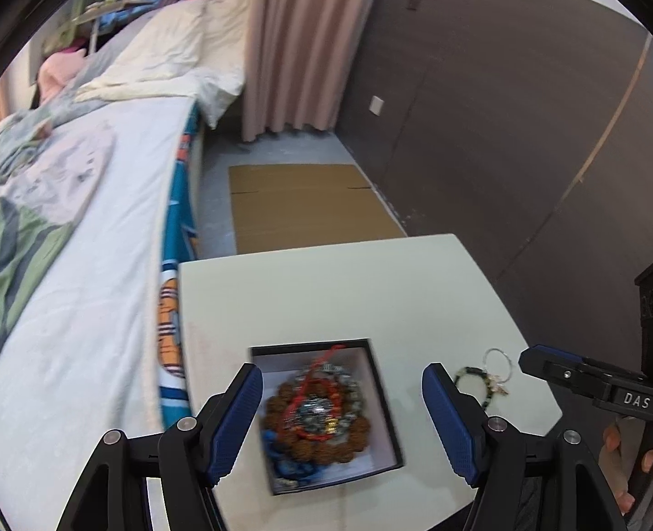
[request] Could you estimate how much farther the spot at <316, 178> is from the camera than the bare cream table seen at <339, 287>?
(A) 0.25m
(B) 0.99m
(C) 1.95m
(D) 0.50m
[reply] (B)
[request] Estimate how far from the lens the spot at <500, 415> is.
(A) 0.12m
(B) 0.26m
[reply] (B)
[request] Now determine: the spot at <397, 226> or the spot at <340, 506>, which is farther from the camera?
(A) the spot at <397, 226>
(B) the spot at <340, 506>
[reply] (A)
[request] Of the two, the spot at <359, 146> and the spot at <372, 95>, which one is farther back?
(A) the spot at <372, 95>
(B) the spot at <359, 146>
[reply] (B)
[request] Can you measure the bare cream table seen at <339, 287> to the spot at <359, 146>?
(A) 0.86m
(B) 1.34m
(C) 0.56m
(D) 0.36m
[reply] (B)
